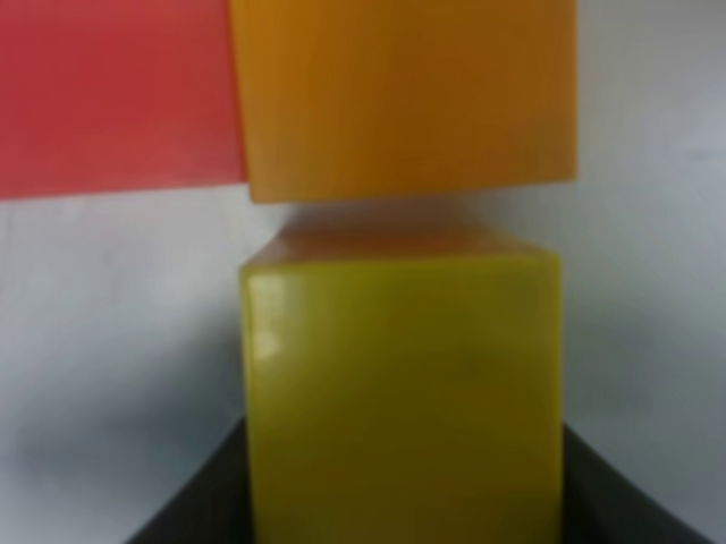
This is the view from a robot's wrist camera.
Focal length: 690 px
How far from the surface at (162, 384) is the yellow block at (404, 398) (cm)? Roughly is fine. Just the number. 6
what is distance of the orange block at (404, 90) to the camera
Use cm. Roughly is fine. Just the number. 8
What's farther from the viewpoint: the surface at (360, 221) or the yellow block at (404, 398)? surface at (360, 221)
